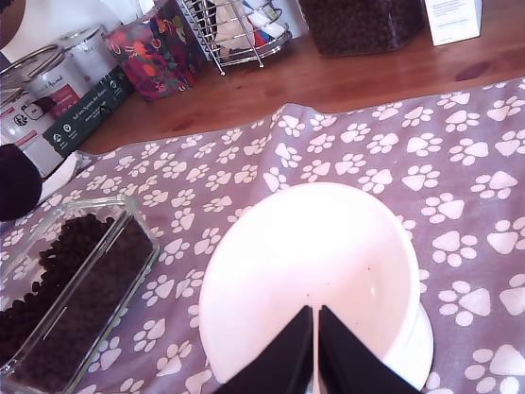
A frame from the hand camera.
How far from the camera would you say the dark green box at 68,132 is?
72.9 centimeters
